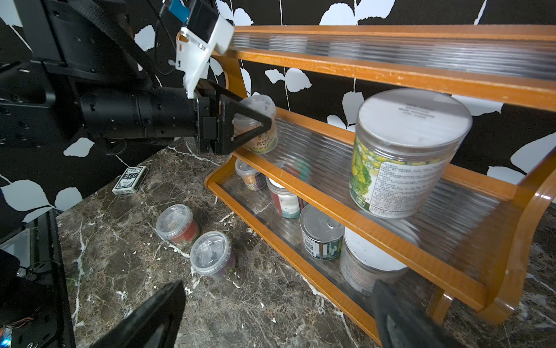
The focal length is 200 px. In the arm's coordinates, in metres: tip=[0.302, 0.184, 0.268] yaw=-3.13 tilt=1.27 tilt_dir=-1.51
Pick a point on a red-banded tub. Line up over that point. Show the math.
Red-banded tub: pixel (283, 199)
Going straight down, the gripper lands: below the picture
Gap right in the picture: about -0.015 m
Gap up in the picture: about 0.202 m
Picture right, in the arm's axes = (cos(yaw), sin(yaw)) = (cos(-3.13), sin(-3.13)) = (-1.000, -0.012)
Picture up, in the arm's axes = (-sin(yaw), cos(yaw)) = (0.012, -1.000)
Move = gap right * picture right + gap up * picture up = -0.015 * (-1.000, -0.012) + 0.202 * (0.012, -1.000) = (0.017, -0.202) m
New position = tip + move = (0.302, 0.184) + (0.017, -0.202) = (0.319, -0.018) m
Distance to move = sqrt(0.017^2 + (-0.202)^2) = 0.203 m
Lined up before moving (within 0.02 m)? 0.203 >= 0.02, so no
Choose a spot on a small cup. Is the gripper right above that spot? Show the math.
Small cup: pixel (250, 178)
Going straight down, the gripper lands: below the picture
Gap right in the picture: about -0.090 m
Gap up in the picture: about 0.277 m
Picture right, in the arm's axes = (cos(yaw), sin(yaw)) = (cos(-3.13), sin(-3.13)) = (-1.000, -0.012)
Picture up, in the arm's axes = (-sin(yaw), cos(yaw)) = (0.012, -1.000)
Move = gap right * picture right + gap up * picture up = -0.090 * (-1.000, -0.012) + 0.277 * (0.012, -1.000) = (0.093, -0.276) m
New position = tip + move = (0.302, 0.184) + (0.093, -0.276) = (0.395, -0.092) m
Distance to move = sqrt(0.093^2 + (-0.276)^2) = 0.291 m
Lined up (within 0.02 m)? 0.291 >= 0.02, so no
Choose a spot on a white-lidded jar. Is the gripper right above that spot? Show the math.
White-lidded jar: pixel (402, 151)
Going straight down, the gripper lands: below the picture
Gap right in the picture: about 0.100 m
Gap up in the picture: about 0.092 m
Picture right, in the arm's axes = (cos(yaw), sin(yaw)) = (cos(-3.13), sin(-3.13)) = (-1.000, -0.012)
Picture up, in the arm's axes = (-sin(yaw), cos(yaw)) = (0.012, -1.000)
Move = gap right * picture right + gap up * picture up = 0.100 * (-1.000, -0.012) + 0.092 * (0.012, -1.000) = (-0.099, -0.093) m
New position = tip + move = (0.302, 0.184) + (-0.099, -0.093) = (0.203, 0.091) m
Distance to move = sqrt((-0.099)^2 + (-0.093)^2) = 0.136 m
Lined up (within 0.02 m)? 0.136 >= 0.02, so no
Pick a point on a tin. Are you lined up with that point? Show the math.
Tin: pixel (322, 238)
Going straight down, the gripper lands: below the picture
Gap right in the picture: about 0.042 m
Gap up in the picture: about 0.124 m
Picture right, in the arm's axes = (cos(yaw), sin(yaw)) = (cos(-3.13), sin(-3.13)) = (-1.000, -0.012)
Picture up, in the arm's axes = (-sin(yaw), cos(yaw)) = (0.012, -1.000)
Move = gap right * picture right + gap up * picture up = 0.042 * (-1.000, -0.012) + 0.124 * (0.012, -1.000) = (-0.041, -0.125) m
New position = tip + move = (0.302, 0.184) + (-0.041, -0.125) = (0.261, 0.059) m
Distance to move = sqrt((-0.041)^2 + (-0.125)^2) = 0.132 m
Lined up (within 0.02 m)? 0.132 >= 0.02, so no
